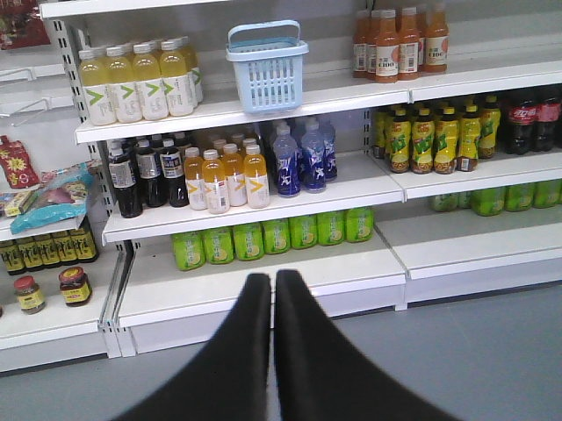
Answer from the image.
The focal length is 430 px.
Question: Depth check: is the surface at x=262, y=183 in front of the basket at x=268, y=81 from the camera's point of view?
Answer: nope

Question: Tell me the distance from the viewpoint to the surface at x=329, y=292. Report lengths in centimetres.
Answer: 133.4 centimetres

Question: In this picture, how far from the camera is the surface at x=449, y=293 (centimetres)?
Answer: 141.9 centimetres

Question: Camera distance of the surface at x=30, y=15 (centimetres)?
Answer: 122.2 centimetres

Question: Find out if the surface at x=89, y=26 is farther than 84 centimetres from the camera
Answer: yep

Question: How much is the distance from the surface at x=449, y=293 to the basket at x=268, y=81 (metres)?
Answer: 0.916 metres

